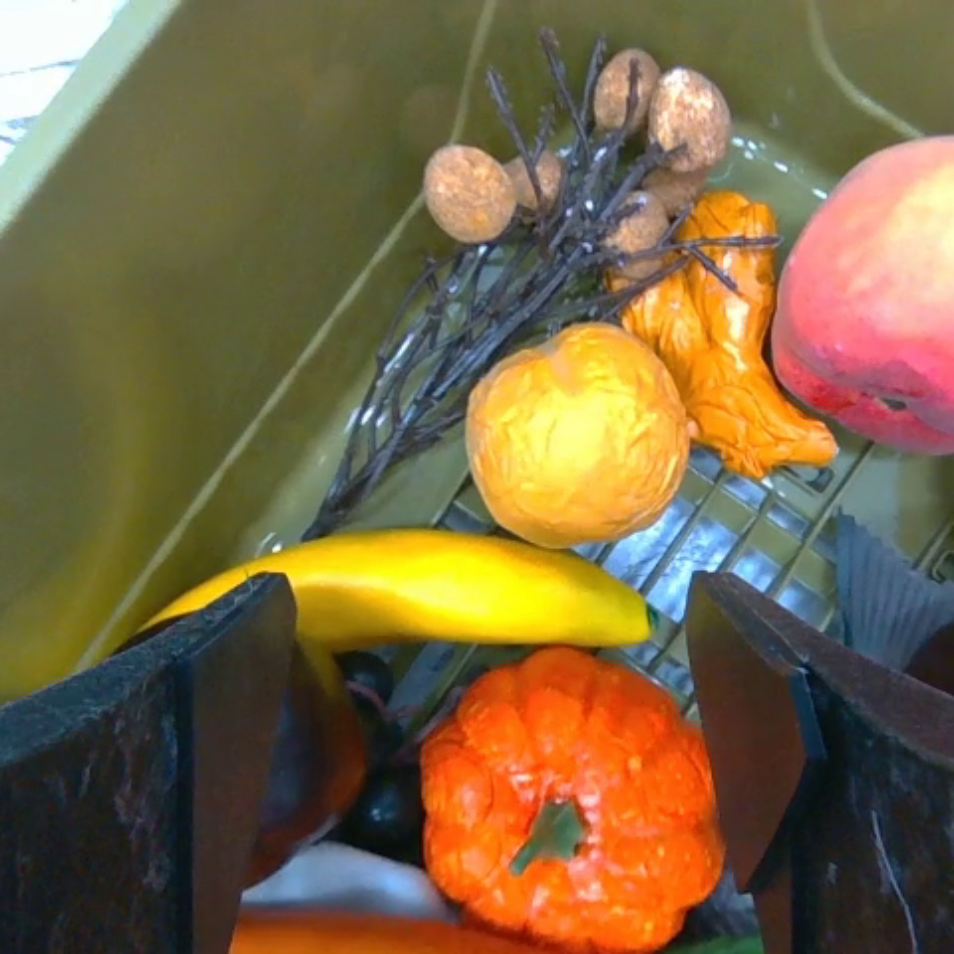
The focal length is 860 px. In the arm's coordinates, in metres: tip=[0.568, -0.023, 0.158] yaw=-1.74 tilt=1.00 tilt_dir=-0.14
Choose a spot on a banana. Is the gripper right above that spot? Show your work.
Banana: at (438, 587)
Where the gripper would land: (513, 588)
Offset right in the image ≈ -0.019 m
Offset up in the image ≈ 0.000 m
Image right, in the arm's axes = (cos(yaw), sin(yaw)) = (cos(-1.74), sin(-1.74)) = (-0.168, -0.986)
Image up, in the arm's axes = (-sin(yaw), cos(yaw)) = (0.986, -0.168)
Move = offset right × image right + offset up × image up = -0.019 × (-0.168, -0.986) + 0.000 × (0.986, -0.168) = (0.003, 0.019) m
New position = tip + move = (0.568, -0.023) + (0.003, 0.019) = (0.571, -0.004) m
Distance to move = √(0.003² + 0.019²) = 0.019 m
Lined up (within 0.02 m)? 0.019 < 0.02, so yes
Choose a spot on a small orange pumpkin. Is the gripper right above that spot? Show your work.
Small orange pumpkin: at (567, 805)
Where the gripper would land: (513, 588)
Offset right in the image ≈ 0.014 m
Offset up in the image ≈ -0.051 m
Image right, in the arm's axes = (cos(yaw), sin(yaw)) = (cos(-1.74), sin(-1.74)) = (-0.168, -0.986)
Image up, in the arm's axes = (-sin(yaw), cos(yaw)) = (0.986, -0.168)
Move = offset right × image right + offset up × image up = 0.014 × (-0.168, -0.986) + (-0.051) × (0.986, -0.168) = (-0.053, -0.005) m
New position = tip + move = (0.568, -0.023) + (-0.053, -0.005) = (0.515, -0.028) m
Distance to move = √((-0.053)² + (-0.005)²) = 0.053 m
Lined up (within 0.02 m)? 0.053 ≥ 0.02, so no
